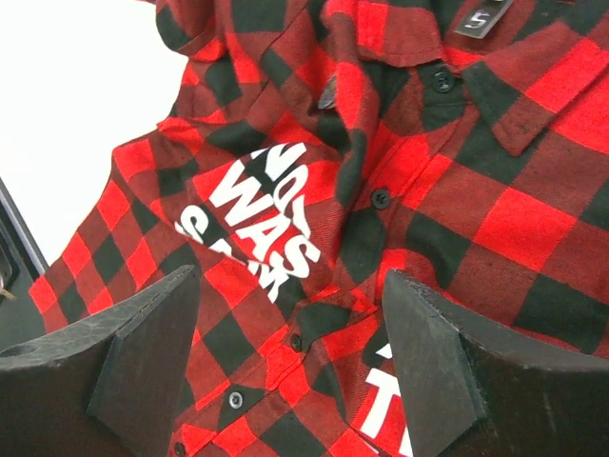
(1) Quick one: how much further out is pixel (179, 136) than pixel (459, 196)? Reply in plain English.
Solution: I'd say 3.9 inches.
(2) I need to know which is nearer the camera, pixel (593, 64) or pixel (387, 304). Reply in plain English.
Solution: Looks like pixel (387, 304).
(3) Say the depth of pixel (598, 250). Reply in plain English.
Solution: I'd estimate 8.3 inches.
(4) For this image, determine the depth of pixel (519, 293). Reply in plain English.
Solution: That's 9.1 inches.
